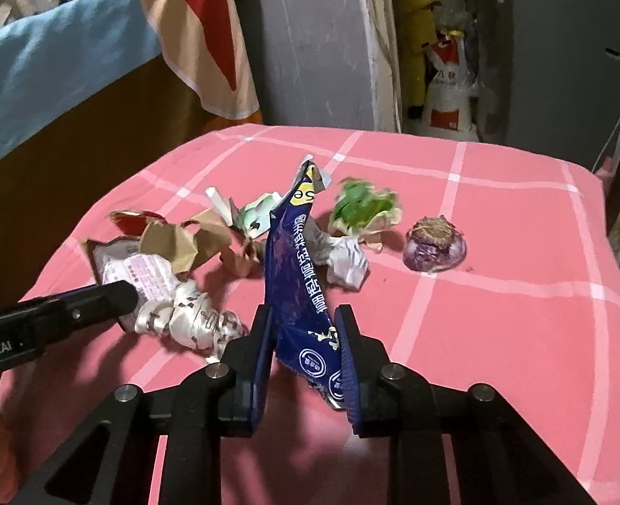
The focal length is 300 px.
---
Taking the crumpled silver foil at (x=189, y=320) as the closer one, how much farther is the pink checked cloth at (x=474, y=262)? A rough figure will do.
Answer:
3 centimeters more distance.
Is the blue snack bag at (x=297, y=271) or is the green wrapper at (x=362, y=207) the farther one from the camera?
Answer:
The green wrapper is farther.
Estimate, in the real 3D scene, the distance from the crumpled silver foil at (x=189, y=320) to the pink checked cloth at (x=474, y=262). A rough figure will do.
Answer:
16 centimeters
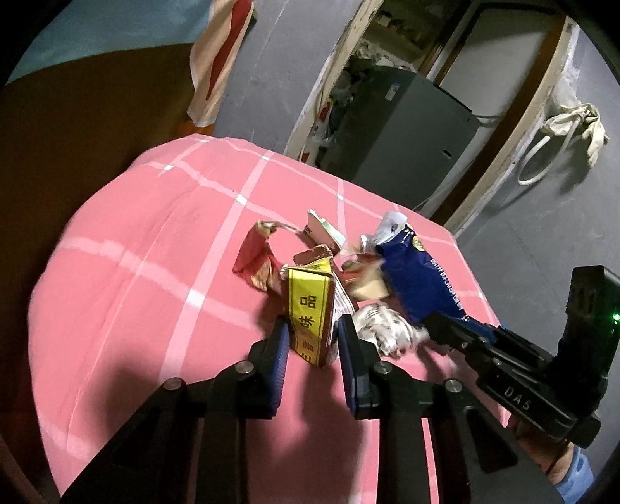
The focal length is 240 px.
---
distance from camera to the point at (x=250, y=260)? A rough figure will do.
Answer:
Looks like 15 centimeters.
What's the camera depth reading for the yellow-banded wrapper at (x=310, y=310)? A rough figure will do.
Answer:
Maybe 10 centimeters.
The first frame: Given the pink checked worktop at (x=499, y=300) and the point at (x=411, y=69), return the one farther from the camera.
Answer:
The more distant is the point at (x=411, y=69).
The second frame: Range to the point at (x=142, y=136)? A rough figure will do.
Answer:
It's 20 centimeters away.
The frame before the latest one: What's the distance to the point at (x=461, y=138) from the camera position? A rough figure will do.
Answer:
Its depth is about 123 centimeters.
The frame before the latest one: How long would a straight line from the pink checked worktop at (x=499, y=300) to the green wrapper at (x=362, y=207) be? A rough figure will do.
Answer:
Looks like 10 centimeters.
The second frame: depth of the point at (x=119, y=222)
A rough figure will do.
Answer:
I'd say 11 centimeters.
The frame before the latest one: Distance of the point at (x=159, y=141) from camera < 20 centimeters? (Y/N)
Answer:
N
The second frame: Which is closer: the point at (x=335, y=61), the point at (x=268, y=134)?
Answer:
I'd say the point at (x=335, y=61).
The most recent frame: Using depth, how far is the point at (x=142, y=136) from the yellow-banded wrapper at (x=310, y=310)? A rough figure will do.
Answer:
Around 27 centimeters.
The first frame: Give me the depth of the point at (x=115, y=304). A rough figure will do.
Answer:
14 centimeters or so.
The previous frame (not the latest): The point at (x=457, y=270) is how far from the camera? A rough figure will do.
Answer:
It's 16 centimeters away.
